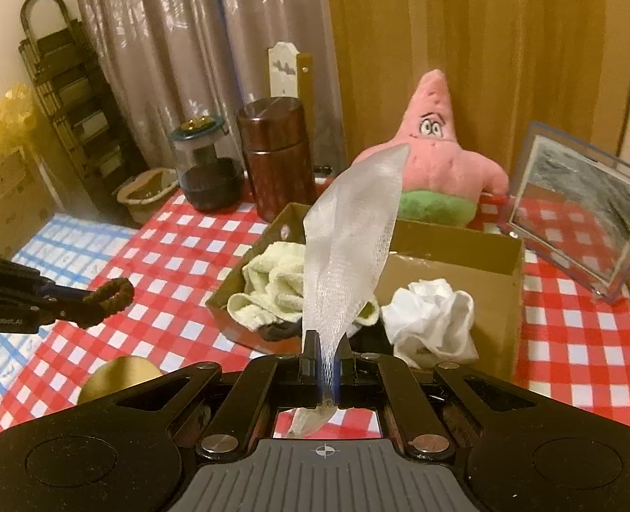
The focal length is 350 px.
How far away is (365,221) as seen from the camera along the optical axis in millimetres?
148

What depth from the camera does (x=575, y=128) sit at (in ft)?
1.470

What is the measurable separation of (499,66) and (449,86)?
0.298ft

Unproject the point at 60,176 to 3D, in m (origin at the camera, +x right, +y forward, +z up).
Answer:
(-1.478, 1.669, 0.457)

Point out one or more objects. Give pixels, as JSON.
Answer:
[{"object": "translucent white mesh pouch", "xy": [353, 233]}, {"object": "clear-framed mirror", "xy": [580, 214]}]

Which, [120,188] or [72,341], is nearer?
[72,341]

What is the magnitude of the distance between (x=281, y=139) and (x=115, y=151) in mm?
2089

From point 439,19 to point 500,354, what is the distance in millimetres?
474

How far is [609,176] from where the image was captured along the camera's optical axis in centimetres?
33.5

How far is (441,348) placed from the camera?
11.60 inches

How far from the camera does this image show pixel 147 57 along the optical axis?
1.572m

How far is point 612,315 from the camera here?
0.352 meters

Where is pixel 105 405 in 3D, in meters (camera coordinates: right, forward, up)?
(-0.045, 0.063, -0.032)

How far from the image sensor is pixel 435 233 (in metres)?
0.455

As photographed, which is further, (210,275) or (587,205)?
(210,275)

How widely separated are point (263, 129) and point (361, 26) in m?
0.233

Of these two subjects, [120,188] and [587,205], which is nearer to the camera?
[587,205]

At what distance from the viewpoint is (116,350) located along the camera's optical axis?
443 mm
